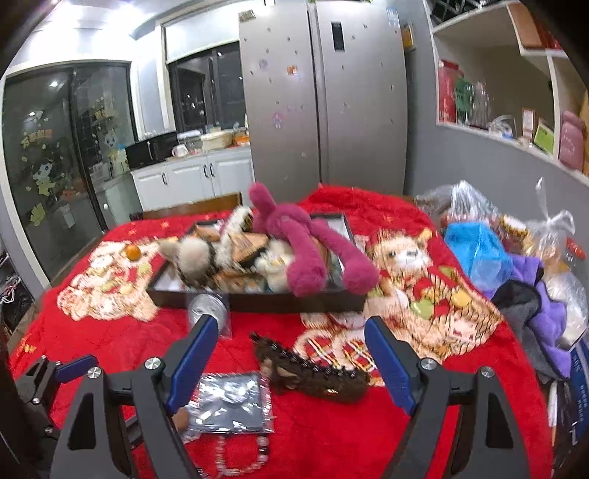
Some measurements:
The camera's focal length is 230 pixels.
The spot at pixel (118, 133) further away than the spot at pixel (416, 176)?
Yes.
The spot at pixel (174, 257) further away than the spot at pixel (191, 121)?
No.
The spot at pixel (186, 197) further away than the spot at pixel (300, 392)?
Yes.
The spot at pixel (166, 143): more than 70 cm from the lens or not?
Yes.
